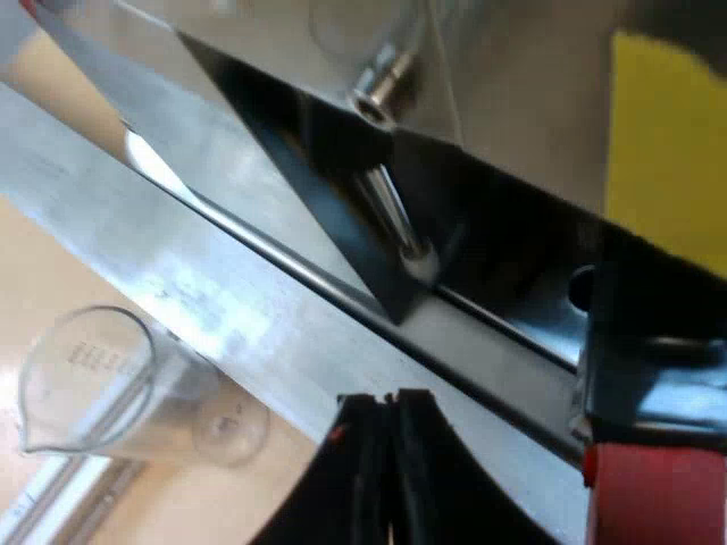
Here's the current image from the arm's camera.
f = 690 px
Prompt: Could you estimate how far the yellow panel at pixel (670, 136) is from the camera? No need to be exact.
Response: 7 cm

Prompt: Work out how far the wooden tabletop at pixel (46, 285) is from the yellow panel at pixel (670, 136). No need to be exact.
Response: 39 cm

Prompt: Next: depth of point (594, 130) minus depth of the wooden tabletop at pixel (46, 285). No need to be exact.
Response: -31 cm

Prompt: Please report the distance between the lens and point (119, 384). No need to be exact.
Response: 25 cm

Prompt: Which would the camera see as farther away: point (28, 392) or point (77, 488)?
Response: point (77, 488)

